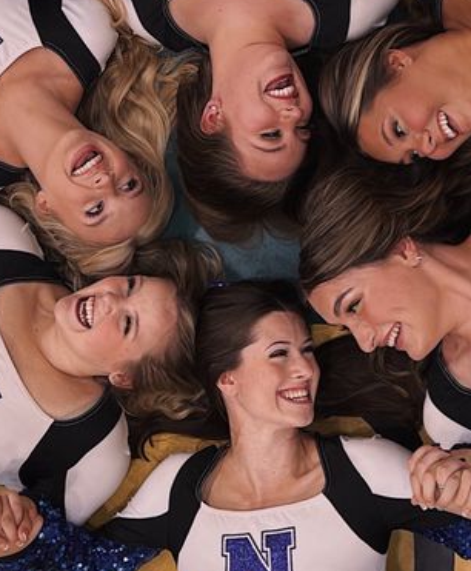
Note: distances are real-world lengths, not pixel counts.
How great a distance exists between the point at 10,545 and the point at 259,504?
0.49 metres

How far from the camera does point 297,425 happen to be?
204cm

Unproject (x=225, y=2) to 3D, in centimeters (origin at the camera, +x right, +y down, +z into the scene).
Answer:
(-2, -53, 197)

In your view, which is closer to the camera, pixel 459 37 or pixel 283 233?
pixel 459 37

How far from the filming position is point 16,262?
222 centimetres

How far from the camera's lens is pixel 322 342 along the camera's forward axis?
2315mm

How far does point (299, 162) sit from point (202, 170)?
203mm

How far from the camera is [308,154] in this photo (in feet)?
6.55

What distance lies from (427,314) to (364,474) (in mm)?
373

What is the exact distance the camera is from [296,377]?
202 cm

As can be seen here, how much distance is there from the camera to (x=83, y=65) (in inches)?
84.9

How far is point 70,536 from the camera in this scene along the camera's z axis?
222 cm

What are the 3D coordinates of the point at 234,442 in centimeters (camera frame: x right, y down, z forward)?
(0, 32, 216)

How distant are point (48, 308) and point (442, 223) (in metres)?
0.82

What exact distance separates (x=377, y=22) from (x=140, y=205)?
582 millimetres

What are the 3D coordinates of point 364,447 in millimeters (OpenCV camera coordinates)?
(259, 323, 2115)

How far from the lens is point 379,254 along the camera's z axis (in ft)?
6.33

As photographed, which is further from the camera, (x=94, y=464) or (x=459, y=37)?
(x=94, y=464)

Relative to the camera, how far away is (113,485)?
7.47 ft

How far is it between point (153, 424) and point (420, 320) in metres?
0.72

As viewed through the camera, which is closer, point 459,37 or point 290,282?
point 459,37
